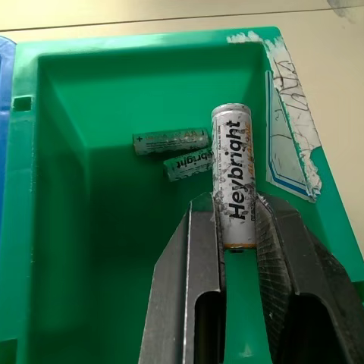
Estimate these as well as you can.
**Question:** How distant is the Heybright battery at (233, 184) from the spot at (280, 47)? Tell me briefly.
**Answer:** Roughly 85mm in a straight line.

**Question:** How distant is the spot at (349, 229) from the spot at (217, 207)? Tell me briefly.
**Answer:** Roughly 53mm in a straight line.

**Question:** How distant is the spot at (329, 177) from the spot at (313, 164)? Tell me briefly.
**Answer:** Roughly 8mm in a straight line.

